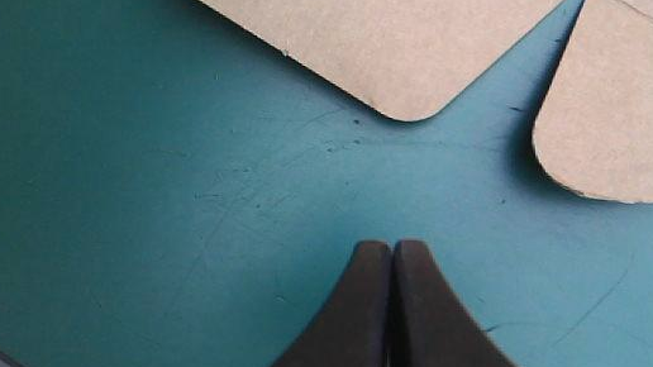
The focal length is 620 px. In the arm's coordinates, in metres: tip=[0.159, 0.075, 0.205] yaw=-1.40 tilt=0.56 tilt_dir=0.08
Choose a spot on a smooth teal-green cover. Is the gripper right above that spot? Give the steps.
Smooth teal-green cover: at (184, 187)
Where the gripper would land: (364, 263)
Error right in the picture ~ -0.071 m
Error up in the picture ~ 0.028 m
Picture right, in the arm's axes = (cos(yaw), sin(yaw)) = (cos(-1.40), sin(-1.40)) = (0.170, -0.985)
Picture up, in the arm's axes = (-sin(yaw), cos(yaw)) = (0.985, 0.170)
Move = error right * picture right + error up * picture up = -0.071 * (0.170, -0.985) + 0.028 * (0.985, 0.170) = (0.016, 0.075) m
New position = tip + move = (0.159, 0.075) + (0.016, 0.075) = (0.175, 0.150) m
Length of the move = sqrt(0.016**2 + 0.075**2) = 0.077 m
Lined up (within 0.02 m)? 0.077 >= 0.02, so no
